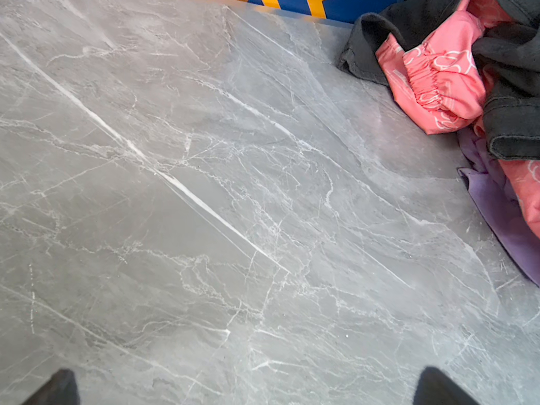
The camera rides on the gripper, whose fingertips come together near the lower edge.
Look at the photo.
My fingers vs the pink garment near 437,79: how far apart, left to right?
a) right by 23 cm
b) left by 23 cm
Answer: a)
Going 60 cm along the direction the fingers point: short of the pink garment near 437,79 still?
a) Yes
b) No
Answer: b)
